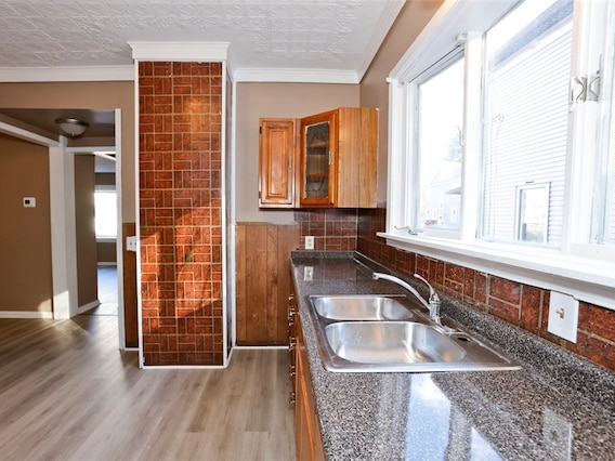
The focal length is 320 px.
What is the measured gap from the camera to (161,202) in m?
2.47

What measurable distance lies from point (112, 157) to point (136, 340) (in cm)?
363

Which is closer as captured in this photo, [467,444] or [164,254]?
[467,444]

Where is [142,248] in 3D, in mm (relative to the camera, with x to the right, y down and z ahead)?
(-1330, 143, 2484)

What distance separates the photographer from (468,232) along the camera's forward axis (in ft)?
4.60

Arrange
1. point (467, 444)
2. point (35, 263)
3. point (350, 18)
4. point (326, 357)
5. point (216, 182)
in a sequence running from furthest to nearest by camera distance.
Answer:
point (35, 263)
point (216, 182)
point (350, 18)
point (326, 357)
point (467, 444)

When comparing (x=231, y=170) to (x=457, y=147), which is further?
(x=231, y=170)

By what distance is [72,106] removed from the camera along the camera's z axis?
276 cm

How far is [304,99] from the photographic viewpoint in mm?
2916

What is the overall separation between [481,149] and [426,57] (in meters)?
0.64

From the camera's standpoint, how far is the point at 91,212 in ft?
13.3

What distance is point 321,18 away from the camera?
6.77ft

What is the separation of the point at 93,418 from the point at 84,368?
0.79 m

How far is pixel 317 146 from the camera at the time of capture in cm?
253

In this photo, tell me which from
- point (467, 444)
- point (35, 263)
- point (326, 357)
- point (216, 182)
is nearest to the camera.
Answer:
point (467, 444)

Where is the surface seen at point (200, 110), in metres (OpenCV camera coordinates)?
(-0.84, -0.94, 2.45)

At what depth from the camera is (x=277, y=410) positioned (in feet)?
6.67

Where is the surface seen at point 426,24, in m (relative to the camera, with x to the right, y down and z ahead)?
(0.57, -1.01, 1.57)

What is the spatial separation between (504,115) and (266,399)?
2102 mm

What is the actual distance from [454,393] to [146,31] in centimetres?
274

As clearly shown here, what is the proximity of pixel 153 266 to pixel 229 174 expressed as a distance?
39.0 inches

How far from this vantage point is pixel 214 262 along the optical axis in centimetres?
254

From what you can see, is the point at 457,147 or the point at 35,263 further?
the point at 35,263
